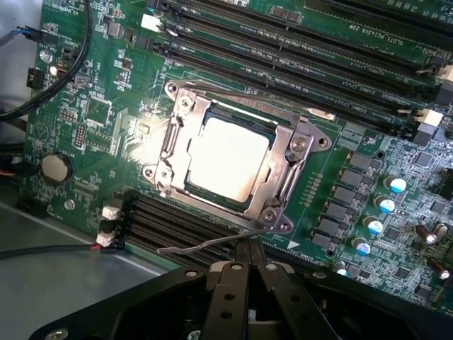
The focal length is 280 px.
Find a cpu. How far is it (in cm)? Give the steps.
Position in the image: (228, 159)
Opposite edges: (191, 144), (258, 172)
Span in pixels = √((258 - 191)² + (172 - 144)²) = 73 px
Real span ≈ 4.3 cm
Distance = focal length · real span / span in pixels = 280 · 4.3 / 73 = 16.5 cm
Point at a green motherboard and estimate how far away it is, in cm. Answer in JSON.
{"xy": [93, 120], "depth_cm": 18.3}
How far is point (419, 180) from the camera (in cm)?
15.3
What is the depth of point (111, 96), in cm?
17.6
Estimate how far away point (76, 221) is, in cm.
20.4
